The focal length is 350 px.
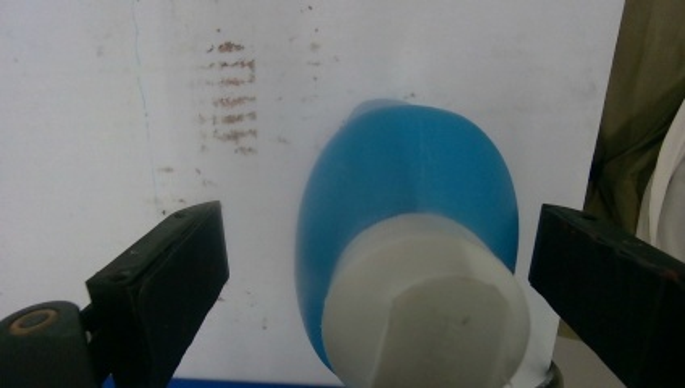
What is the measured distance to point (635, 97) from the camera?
306mm

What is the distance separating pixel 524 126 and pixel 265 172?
17.3 cm

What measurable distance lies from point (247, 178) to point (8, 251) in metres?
0.200

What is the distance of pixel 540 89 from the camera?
22.0cm

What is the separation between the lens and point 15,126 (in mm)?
243

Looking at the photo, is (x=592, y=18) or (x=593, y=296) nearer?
(x=593, y=296)

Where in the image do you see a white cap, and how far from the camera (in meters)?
(428, 301), 0.045 meters

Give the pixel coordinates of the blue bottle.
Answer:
[407,185]

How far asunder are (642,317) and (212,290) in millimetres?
94

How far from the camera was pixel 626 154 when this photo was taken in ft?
1.080

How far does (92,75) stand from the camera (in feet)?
0.758

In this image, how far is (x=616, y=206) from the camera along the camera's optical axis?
33.2 centimetres

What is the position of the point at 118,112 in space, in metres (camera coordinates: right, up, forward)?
(-0.152, 0.056, 0.236)

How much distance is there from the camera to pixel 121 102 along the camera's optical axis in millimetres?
234

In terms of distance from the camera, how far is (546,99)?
22.1 centimetres

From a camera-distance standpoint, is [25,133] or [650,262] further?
[25,133]

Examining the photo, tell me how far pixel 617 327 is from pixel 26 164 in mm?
337

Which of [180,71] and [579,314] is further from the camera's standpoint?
[180,71]

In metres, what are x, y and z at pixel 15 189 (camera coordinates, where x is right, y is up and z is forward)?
(-0.239, 0.004, 0.254)
